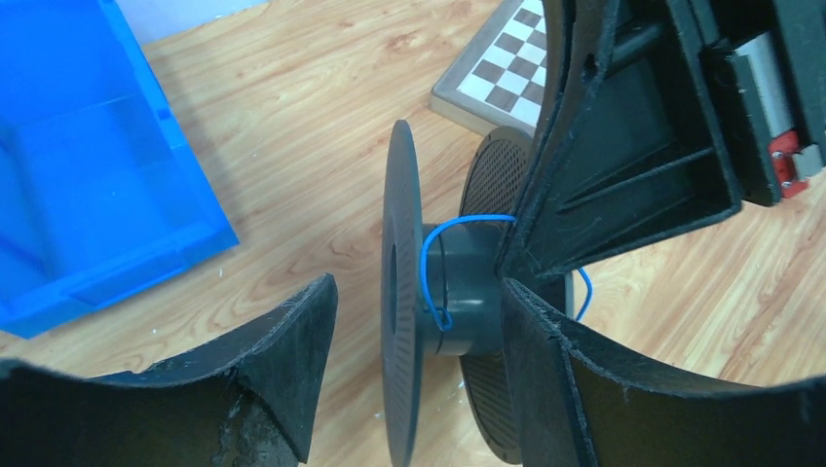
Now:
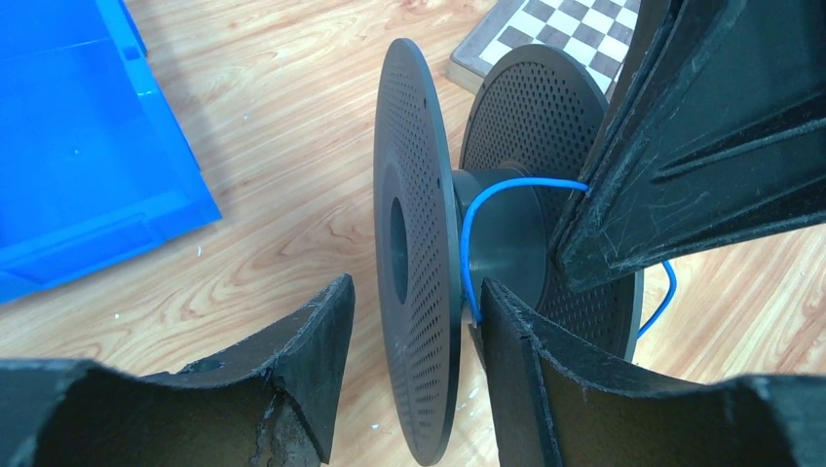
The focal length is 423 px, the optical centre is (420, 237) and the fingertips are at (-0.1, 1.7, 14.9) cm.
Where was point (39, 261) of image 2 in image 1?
[92, 286]
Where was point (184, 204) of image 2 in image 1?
[207, 234]
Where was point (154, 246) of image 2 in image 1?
[183, 270]
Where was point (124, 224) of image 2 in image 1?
[158, 253]
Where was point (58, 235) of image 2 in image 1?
[108, 265]
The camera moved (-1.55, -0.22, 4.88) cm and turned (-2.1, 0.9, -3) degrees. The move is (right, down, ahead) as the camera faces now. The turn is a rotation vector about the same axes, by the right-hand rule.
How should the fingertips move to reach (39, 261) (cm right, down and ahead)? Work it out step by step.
Same point in image 1: (92, 286)
Lens distortion: small
Without the rotation = (92, 286) rotated by (2.1, -0.9, 3) degrees = (80, 253)
Disparity in x = 80 − 39 = 41 px
Pixels from centre = 80 − 420 = -340 px
Depth = (focal length × move right − pixels from centre × move ahead) / disparity = (423 × (-1.55) − (-340) × 4.88) / 41 = (-655.65 − (-1659.2)) / 41 = 1003.55 / 41 = 24.5 cm
Right of the camera ≈ -22.4 cm
Down from the camera ≈ 1.4 cm
Offset = (right, down, depth) − fingertips = (-22.4, 1.4, 24.5) − (-0.1, 1.7, 14.9) = (-22.3, -0.3, 9.6) cm
Between the fingers? no
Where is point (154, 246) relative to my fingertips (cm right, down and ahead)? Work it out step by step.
Same point in image 1: (183, 270)
Lens distortion: small
Without the rotation = (183, 270) rotated by (2.1, -0.9, 3) degrees = (174, 242)
Disparity in x = 174 − 154 = 20 px
Pixels from centre = 174 − 420 = -246 px
Depth = (focal length × move right − pixels from centre × move ahead) / disparity = (423 × (-1.55) − (-246) × 4.88) / 20 = (-655.65 − (-1200.48)) / 20 = 544.83 / 20 = 27.2 cm
Right of the camera ≈ -17.3 cm
Down from the camera ≈ 0.6 cm
Offset = (right, down, depth) − fingertips = (-17.3, 0.6, 27.2) − (-0.1, 1.7, 14.9) = (-17.2, -1.1, 12.3) cm
Between the fingers? no
